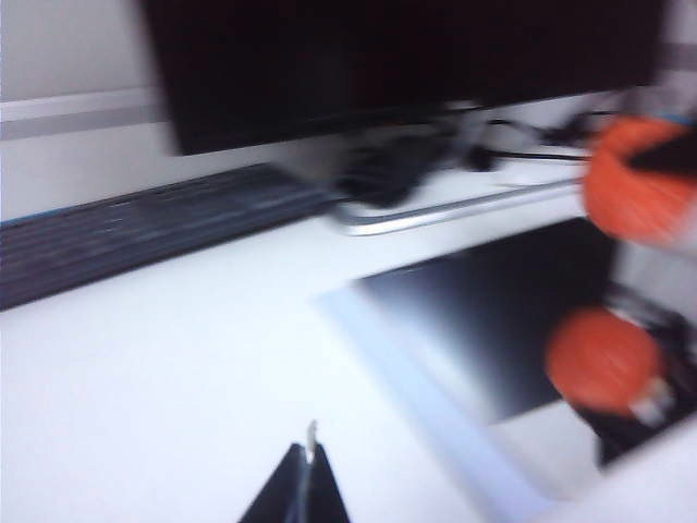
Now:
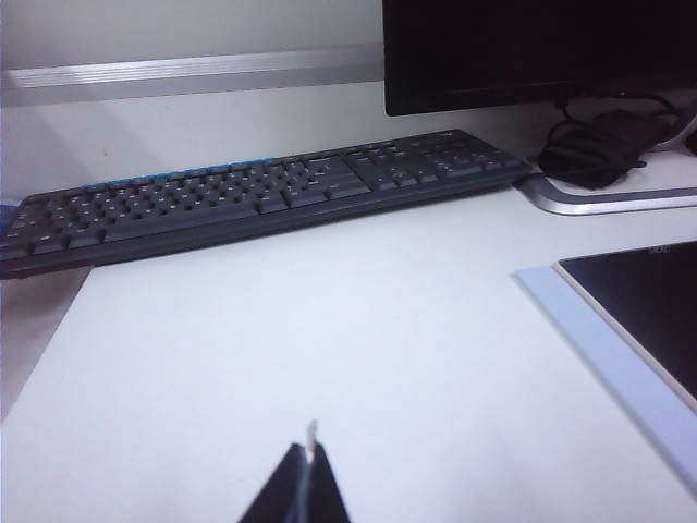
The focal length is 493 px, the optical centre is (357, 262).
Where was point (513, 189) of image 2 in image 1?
[314, 216]
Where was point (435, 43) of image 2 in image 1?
[213, 86]
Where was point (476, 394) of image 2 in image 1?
[267, 424]
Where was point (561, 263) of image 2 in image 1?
[353, 282]
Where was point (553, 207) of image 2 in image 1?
[349, 230]
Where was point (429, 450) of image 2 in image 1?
[215, 492]
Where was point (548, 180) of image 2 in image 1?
[345, 205]
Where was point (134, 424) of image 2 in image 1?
out of view
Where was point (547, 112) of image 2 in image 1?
[348, 141]
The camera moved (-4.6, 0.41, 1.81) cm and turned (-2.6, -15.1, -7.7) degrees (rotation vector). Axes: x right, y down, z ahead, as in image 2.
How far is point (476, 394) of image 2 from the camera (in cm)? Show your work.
Same point in image 1: (267, 424)
Lens distortion: small
With the camera's turn undone = (267, 424) rotated by (2.6, 15.1, 7.7) degrees = (379, 392)
Disparity in x = 379 − 476 = -97 px
Pixels from centre = 379 − 357 = 22 px
Depth = (focal length × move right − pixels from centre × move ahead) / disparity = (493 × (-4.6) − 22 × 1.81) / (-97) = (-2267.8 − 39.82) / (-97) = -2307.62 / (-97) = 23.8 cm
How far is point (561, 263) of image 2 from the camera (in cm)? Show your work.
Same point in image 1: (353, 282)
Lens distortion: small
With the camera's turn undone = (353, 282) rotated by (2.6, 15.1, 7.7) degrees = (484, 268)
Disparity in x = 484 − 561 = -77 px
Pixels from centre = 484 − 357 = 127 px
Depth = (focal length × move right − pixels from centre × move ahead) / disparity = (493 × (-4.6) − 127 × 1.81) / (-77) = (-2267.8 − 229.87) / (-77) = -2497.67 / (-77) = 32.4 cm
